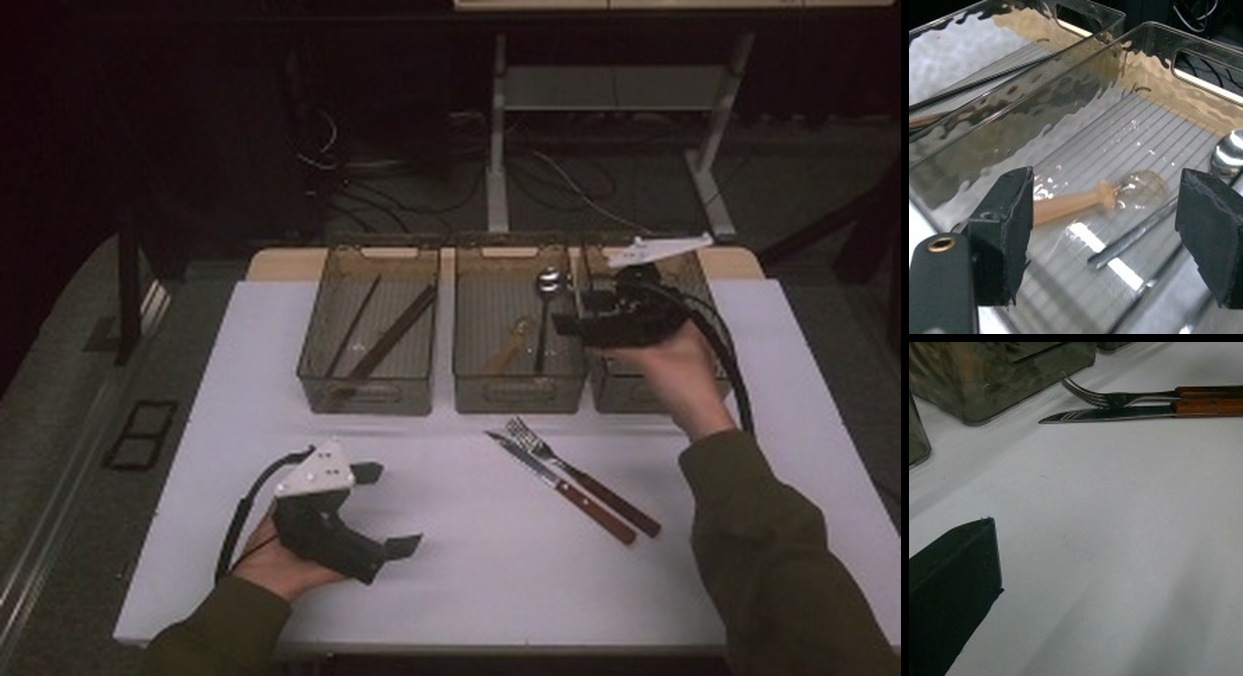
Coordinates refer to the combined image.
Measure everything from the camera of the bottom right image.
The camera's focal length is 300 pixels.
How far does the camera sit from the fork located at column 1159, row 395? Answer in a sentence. Its depth is about 25.3 centimetres.
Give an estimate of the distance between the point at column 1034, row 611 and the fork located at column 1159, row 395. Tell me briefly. 20.5 centimetres or so.
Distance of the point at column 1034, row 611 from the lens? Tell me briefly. 13.5 centimetres or so.
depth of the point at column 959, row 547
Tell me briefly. Maybe 7.3 centimetres.
